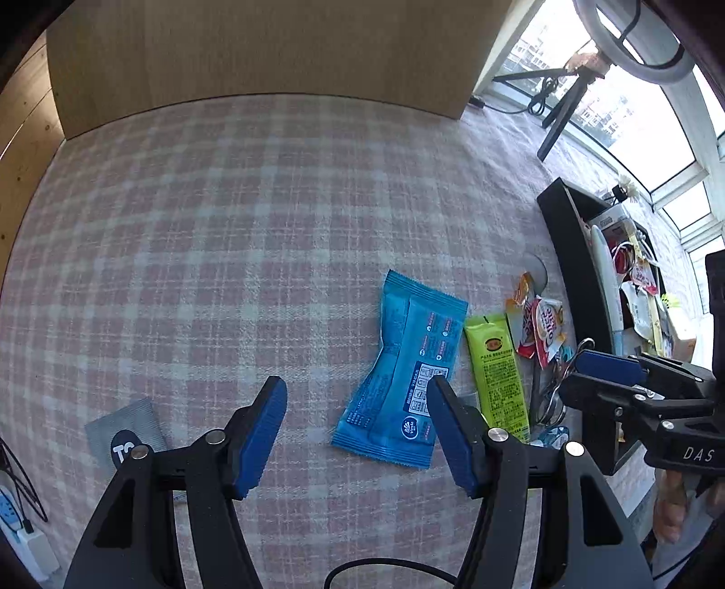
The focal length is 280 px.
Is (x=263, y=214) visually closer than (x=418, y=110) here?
Yes

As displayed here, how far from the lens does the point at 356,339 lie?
18.0cm

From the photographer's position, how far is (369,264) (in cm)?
19.5

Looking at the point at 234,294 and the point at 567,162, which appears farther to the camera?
the point at 567,162

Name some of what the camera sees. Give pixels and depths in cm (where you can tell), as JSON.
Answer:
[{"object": "ring-light tripod", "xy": [562, 113]}, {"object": "power strip", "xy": [23, 535]}, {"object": "lime-green tube", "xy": [501, 376], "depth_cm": 18.1}, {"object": "black tray", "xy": [573, 254], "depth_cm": 21.8}, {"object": "wooden board", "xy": [254, 55]}, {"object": "blue wipes packet", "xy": [403, 376], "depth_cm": 17.2}]

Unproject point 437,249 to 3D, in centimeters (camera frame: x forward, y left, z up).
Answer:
(21.0, -6.2, 4.5)

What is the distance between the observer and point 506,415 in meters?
0.17

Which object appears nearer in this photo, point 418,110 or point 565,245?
point 565,245

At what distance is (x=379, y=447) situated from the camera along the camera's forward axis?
16.0 cm

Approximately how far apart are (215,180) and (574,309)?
35.3 cm

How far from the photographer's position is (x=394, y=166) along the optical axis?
0.22 m

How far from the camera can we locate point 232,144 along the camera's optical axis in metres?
0.20

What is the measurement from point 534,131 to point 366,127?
0.33 metres

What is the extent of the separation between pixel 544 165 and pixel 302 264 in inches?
14.55

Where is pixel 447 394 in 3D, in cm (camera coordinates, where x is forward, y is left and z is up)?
(9.7, -3.3, -3.3)

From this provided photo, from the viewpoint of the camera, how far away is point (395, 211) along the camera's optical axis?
211 millimetres

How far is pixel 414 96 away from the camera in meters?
0.24

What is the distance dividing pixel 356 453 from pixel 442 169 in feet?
0.82
